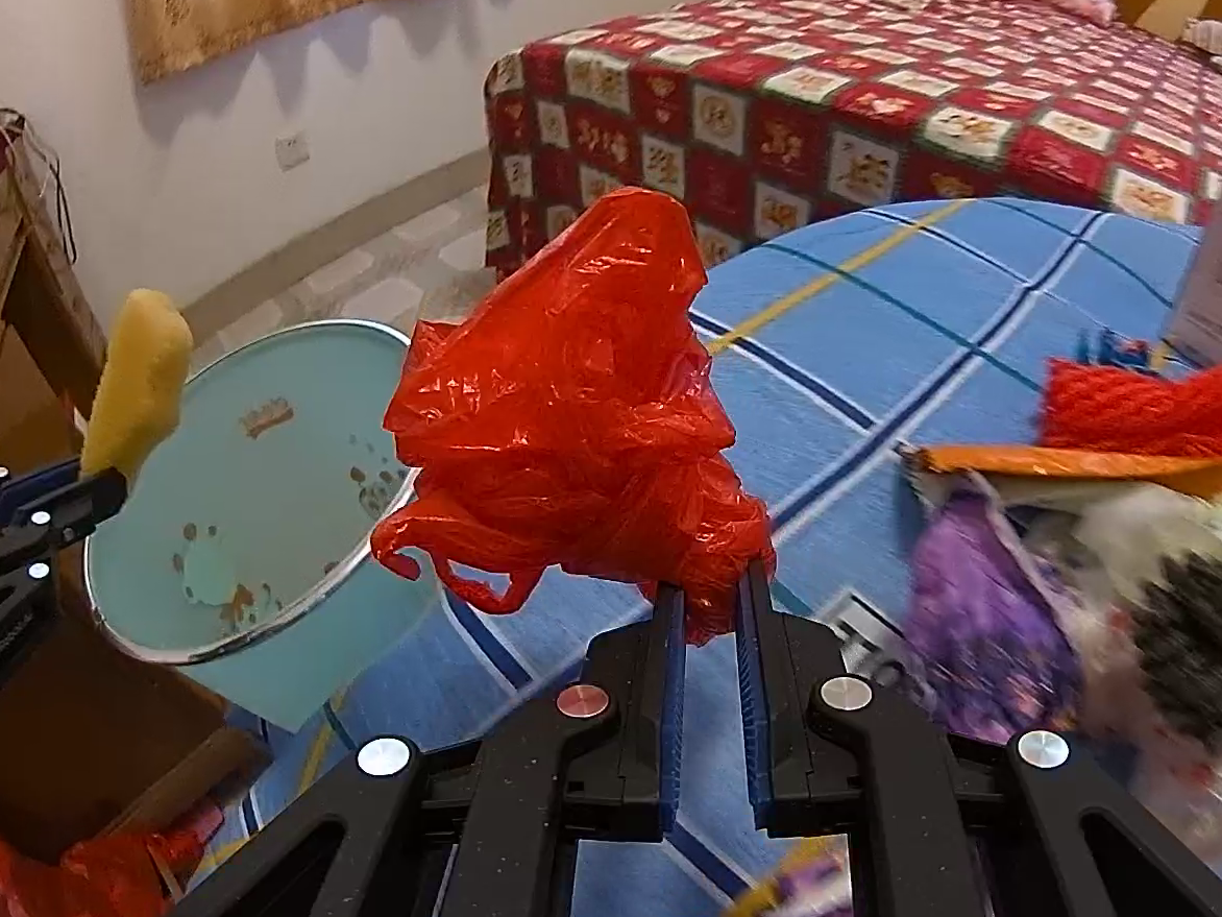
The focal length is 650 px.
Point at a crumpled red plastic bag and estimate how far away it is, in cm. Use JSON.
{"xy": [584, 419], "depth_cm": 9.3}
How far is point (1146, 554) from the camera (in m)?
0.139
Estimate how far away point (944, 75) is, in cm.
68.8
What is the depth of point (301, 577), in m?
0.396
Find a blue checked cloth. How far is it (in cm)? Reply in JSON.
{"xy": [918, 315], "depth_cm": 29.3}
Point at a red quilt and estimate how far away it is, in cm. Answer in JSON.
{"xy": [865, 96], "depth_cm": 60.6}
